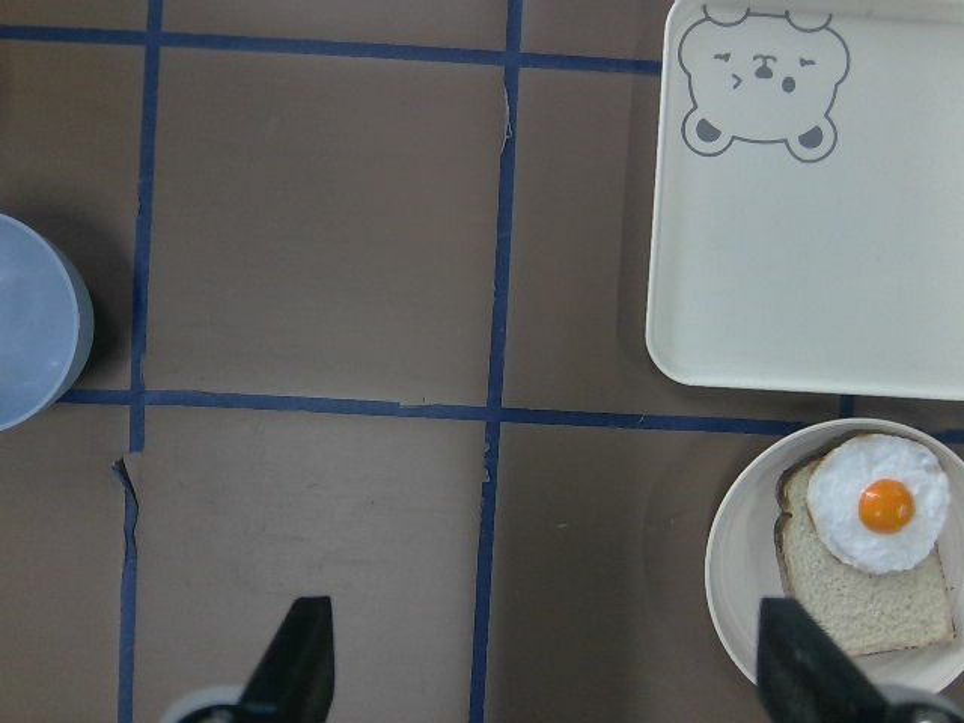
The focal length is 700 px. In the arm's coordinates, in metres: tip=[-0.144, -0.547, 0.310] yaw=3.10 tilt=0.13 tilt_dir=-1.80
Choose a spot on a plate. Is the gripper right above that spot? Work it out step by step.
Plate: pixel (741, 553)
Spot straight below the gripper: (497, 456)
Offset right in the picture ≈ 0.163 m
Offset up in the picture ≈ -0.068 m
Picture right, in the arm's axes = (cos(yaw), sin(yaw)) = (cos(3.10), sin(3.10)) = (-0.999, 0.042)
Picture up, in the arm's axes = (-sin(yaw), cos(yaw)) = (-0.042, -0.999)
Move = offset right × picture right + offset up × picture up = 0.163 × (-0.999, 0.042) + (-0.068) × (-0.042, -0.999) = (-0.160, 0.075) m
Target = tip + move = (-0.144, -0.547) + (-0.160, 0.075) = (-0.304, -0.472) m
Distance to move = √((-0.160)² + 0.075²) = 0.177 m
Lined up (within 0.02 m)? 0.177 ≥ 0.02, so no
